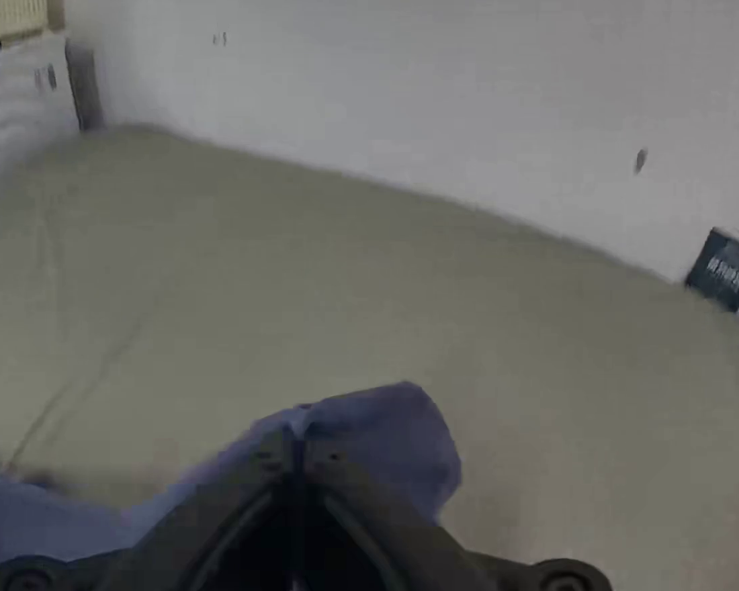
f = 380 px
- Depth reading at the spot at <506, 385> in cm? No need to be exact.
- 41cm.
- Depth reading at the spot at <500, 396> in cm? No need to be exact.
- 39cm.
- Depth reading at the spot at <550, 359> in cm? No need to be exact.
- 44cm.
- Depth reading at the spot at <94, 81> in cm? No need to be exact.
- 96cm.
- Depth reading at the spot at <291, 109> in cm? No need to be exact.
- 80cm.
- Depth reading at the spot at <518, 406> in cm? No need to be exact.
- 39cm.
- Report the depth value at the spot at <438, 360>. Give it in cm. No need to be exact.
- 42cm.
